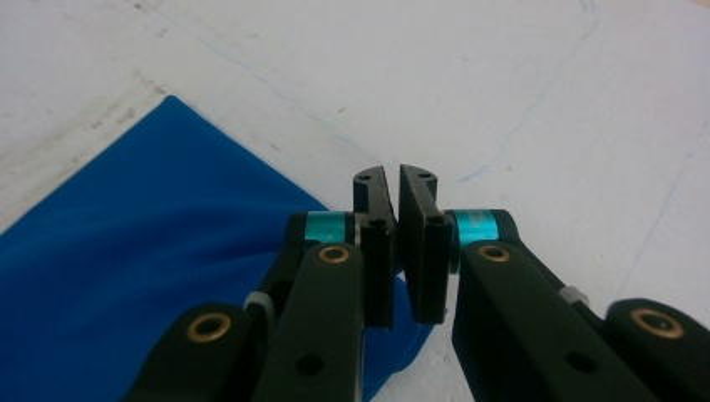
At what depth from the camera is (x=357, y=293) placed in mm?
62

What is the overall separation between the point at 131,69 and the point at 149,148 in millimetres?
64

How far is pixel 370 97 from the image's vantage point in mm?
191

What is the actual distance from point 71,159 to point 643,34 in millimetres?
315

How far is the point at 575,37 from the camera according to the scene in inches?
8.03

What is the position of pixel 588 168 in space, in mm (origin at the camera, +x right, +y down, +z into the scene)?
(110, -15, 170)

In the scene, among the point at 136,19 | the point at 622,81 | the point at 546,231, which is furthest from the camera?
the point at 136,19

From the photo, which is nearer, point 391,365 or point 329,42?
point 391,365

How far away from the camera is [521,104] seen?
18.6 centimetres

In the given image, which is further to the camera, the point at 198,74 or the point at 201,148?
the point at 198,74

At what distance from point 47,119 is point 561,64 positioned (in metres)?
0.28

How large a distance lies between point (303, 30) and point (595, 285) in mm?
196

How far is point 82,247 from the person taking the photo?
15.7cm

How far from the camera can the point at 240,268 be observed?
14.4cm

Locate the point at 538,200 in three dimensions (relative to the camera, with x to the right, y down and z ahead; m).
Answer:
(0.083, 0.000, 0.164)

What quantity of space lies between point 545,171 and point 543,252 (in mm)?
40

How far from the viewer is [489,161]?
0.567ft

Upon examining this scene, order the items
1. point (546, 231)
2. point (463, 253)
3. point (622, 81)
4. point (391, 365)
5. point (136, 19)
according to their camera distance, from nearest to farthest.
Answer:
1. point (463, 253)
2. point (391, 365)
3. point (546, 231)
4. point (622, 81)
5. point (136, 19)

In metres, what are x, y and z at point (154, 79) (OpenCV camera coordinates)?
(-0.111, -0.067, 0.201)

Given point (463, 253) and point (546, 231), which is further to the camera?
point (546, 231)

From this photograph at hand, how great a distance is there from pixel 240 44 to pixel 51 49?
113 millimetres

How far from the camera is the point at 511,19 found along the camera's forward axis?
21.2cm

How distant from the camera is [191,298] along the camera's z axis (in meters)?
0.14
